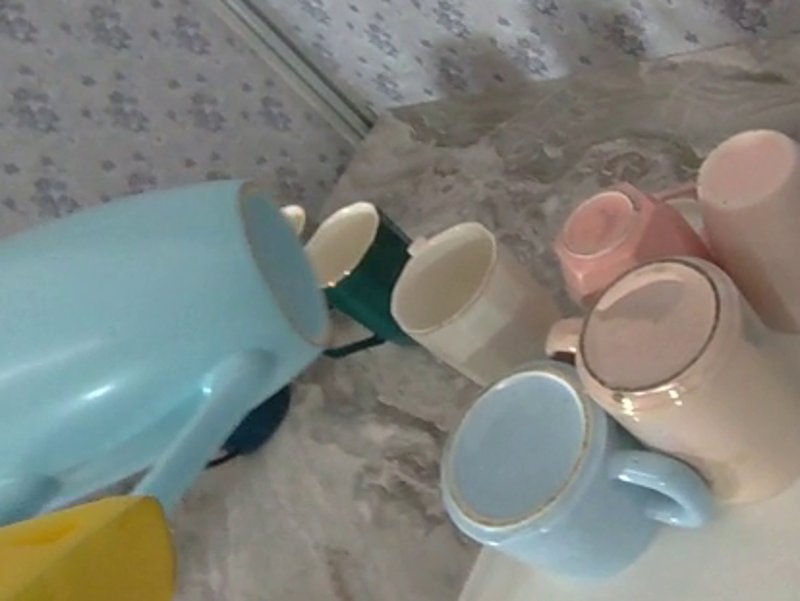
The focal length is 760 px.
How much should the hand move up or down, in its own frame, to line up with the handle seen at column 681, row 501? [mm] down 197 mm
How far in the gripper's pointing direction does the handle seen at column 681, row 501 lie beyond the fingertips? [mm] 206 mm
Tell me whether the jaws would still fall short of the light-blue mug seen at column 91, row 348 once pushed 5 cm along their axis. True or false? true
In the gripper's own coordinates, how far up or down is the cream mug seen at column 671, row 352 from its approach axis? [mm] down 115 mm
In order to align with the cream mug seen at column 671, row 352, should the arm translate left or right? right
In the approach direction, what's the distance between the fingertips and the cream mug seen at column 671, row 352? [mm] 213 mm
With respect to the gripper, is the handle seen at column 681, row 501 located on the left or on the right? right
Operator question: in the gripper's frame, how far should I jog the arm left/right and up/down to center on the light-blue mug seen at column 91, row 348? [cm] left 10.8 cm, down 3.5 cm
